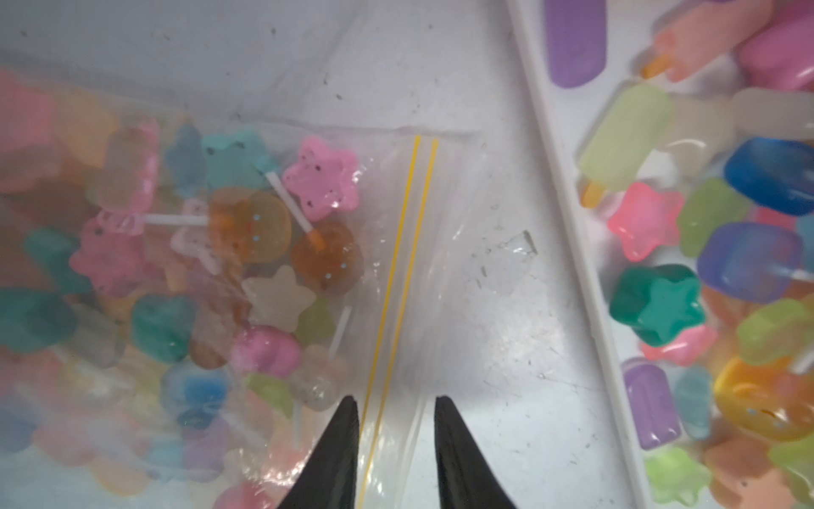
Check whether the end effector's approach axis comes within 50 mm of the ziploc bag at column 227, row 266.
no
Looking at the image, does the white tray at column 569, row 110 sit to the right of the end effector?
yes
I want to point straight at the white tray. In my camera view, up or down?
up
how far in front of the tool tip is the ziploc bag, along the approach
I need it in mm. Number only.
14
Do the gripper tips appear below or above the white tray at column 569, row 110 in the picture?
below
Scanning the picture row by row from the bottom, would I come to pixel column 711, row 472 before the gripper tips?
yes
